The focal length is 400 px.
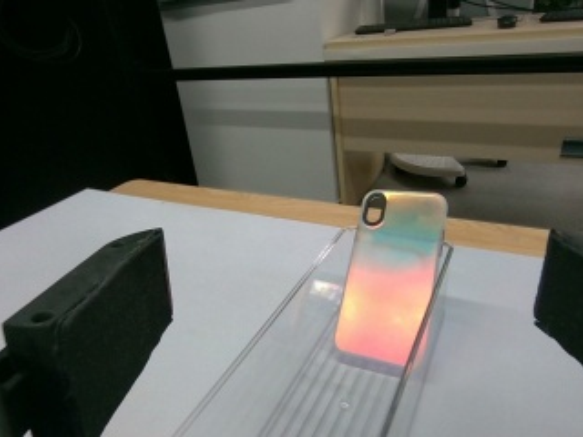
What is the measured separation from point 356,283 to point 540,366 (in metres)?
0.15

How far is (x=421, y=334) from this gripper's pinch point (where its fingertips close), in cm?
15.3

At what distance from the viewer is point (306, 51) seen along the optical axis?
4.658 feet

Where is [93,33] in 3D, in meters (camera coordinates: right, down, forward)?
(-0.690, -0.649, 1.423)

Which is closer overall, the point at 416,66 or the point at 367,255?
the point at 367,255

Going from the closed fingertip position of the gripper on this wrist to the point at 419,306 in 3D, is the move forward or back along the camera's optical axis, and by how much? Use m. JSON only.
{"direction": "forward", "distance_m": 0.185}

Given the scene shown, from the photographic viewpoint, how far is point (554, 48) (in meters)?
1.05

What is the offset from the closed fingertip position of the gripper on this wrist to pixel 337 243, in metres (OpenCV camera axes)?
(0.026, 0.015, 0.237)

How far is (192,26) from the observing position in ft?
5.18

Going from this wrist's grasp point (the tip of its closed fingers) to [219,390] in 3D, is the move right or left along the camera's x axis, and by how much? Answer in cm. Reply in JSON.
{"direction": "left", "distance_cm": 5.6}

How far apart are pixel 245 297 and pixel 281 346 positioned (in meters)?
0.13

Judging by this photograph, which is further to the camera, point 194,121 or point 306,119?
point 194,121

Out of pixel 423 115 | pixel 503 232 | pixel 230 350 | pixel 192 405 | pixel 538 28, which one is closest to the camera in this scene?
pixel 192 405

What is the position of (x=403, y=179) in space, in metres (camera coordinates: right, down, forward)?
(0.579, -0.202, 2.006)

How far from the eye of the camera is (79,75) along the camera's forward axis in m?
1.40

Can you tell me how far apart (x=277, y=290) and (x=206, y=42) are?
144.3cm

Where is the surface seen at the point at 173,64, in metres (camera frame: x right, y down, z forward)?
(-0.496, -0.655, 1.709)

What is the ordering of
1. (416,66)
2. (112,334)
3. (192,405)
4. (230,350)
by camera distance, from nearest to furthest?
(112,334) → (192,405) → (230,350) → (416,66)

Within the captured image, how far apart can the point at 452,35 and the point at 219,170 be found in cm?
118.3

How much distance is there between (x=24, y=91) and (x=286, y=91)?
86.6 cm

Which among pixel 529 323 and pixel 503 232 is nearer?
pixel 529 323

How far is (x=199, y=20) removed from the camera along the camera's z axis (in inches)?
61.20

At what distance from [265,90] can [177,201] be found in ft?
3.40

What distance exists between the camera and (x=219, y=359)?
341 mm

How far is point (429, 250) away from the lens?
1.021 feet

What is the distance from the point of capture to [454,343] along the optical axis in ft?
1.03

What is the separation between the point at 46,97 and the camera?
131.8 centimetres
